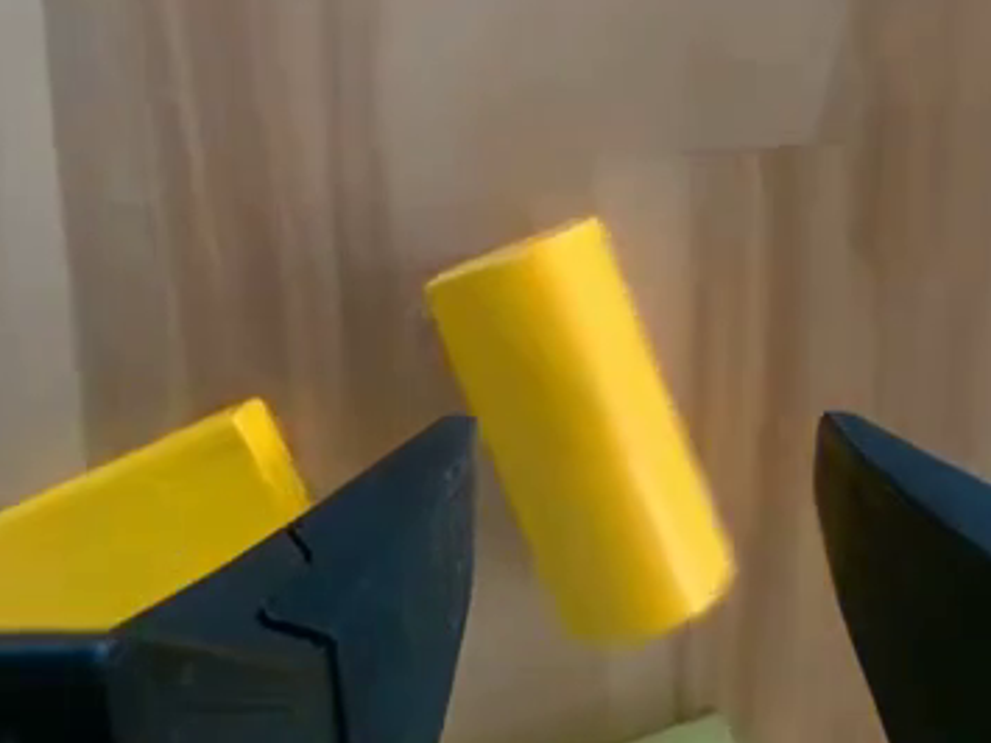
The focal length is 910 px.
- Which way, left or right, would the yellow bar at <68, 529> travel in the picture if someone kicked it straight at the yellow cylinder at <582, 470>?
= right
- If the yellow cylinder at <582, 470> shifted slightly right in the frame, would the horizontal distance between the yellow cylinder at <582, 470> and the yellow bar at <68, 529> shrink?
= no
